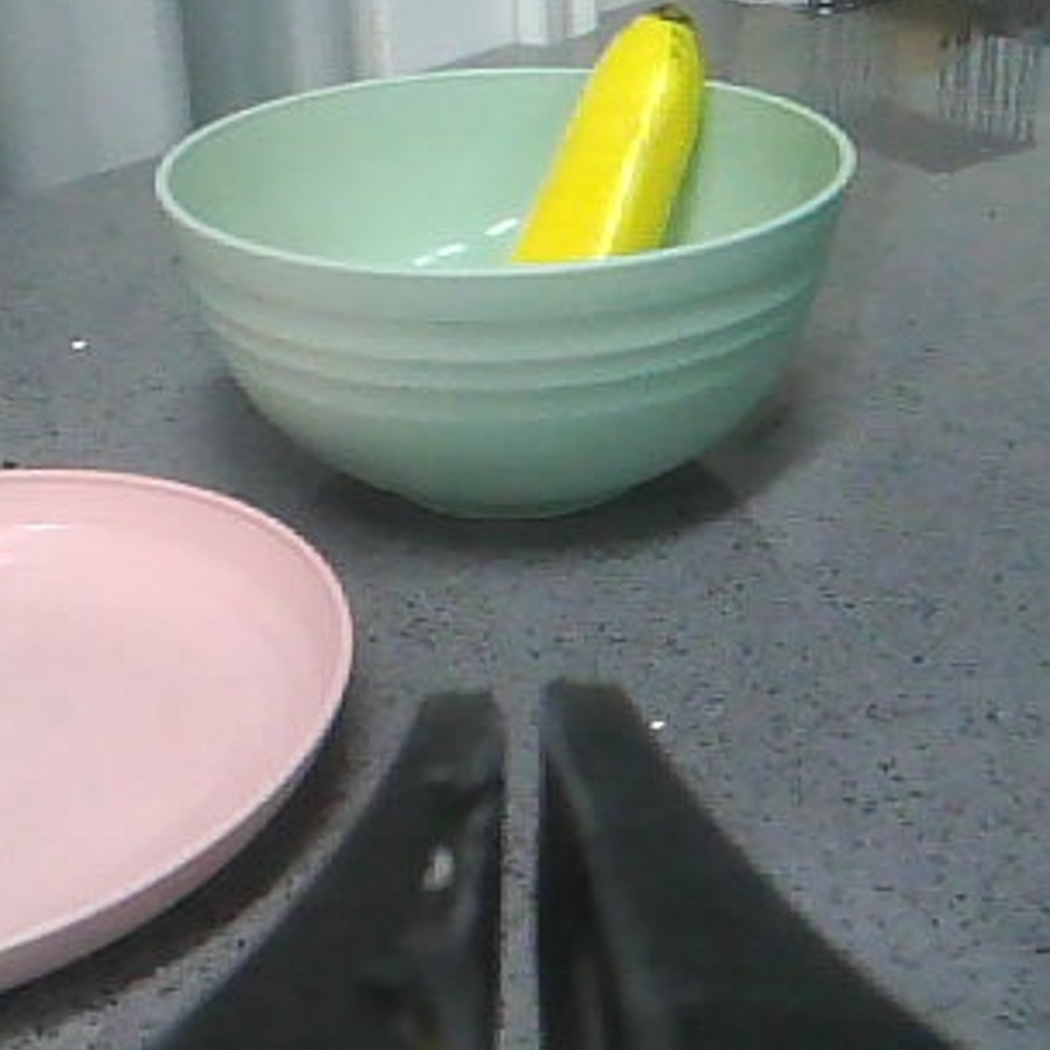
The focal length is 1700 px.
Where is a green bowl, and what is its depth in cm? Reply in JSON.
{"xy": [478, 381], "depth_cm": 41.2}
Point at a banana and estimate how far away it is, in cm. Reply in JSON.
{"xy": [606, 198], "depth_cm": 51.1}
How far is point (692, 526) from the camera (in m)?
0.485
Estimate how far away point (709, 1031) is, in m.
0.071
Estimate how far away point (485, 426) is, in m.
0.422
